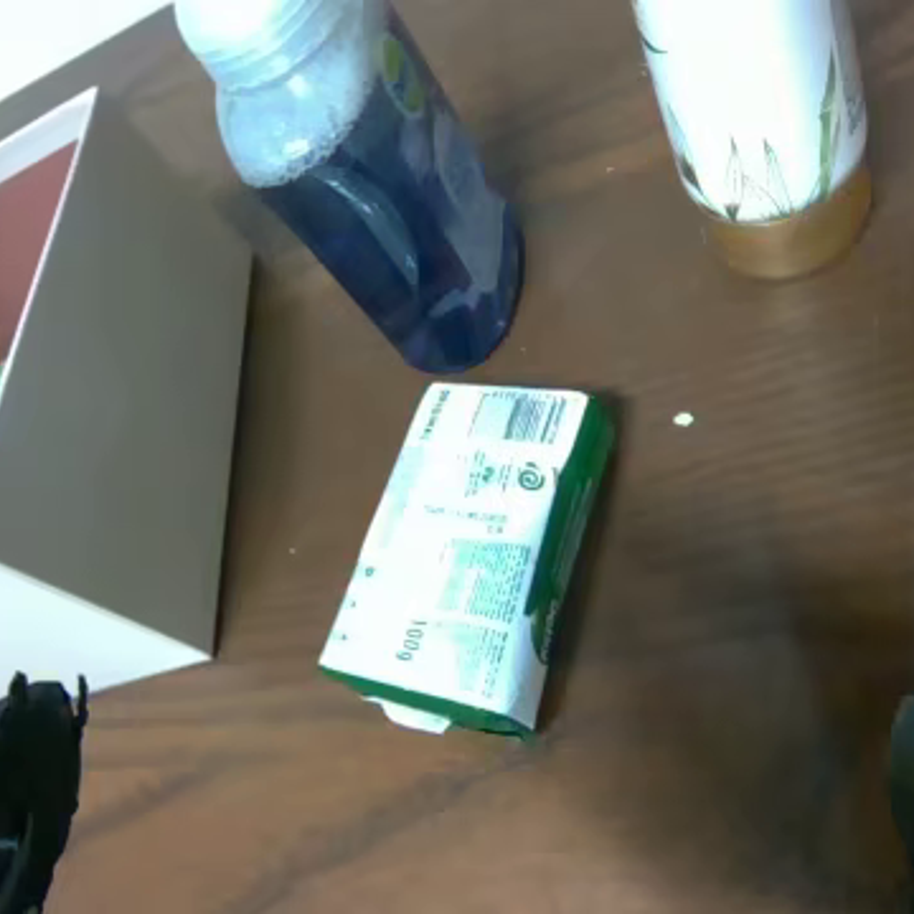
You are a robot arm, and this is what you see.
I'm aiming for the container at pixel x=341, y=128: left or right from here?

left

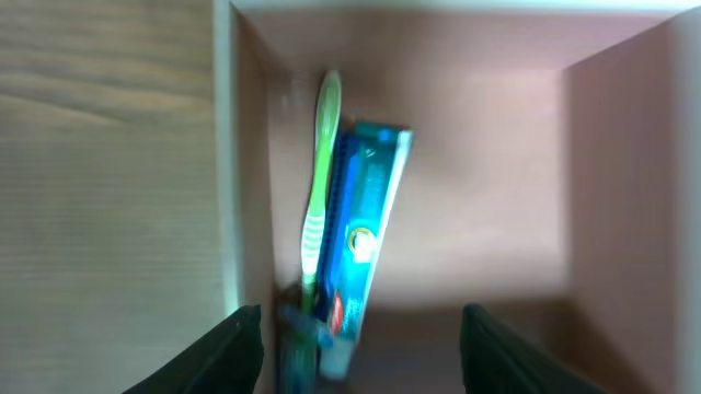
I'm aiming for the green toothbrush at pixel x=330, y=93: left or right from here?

left

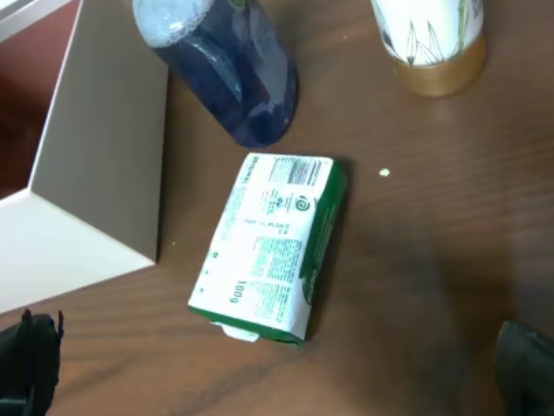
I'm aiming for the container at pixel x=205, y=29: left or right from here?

left

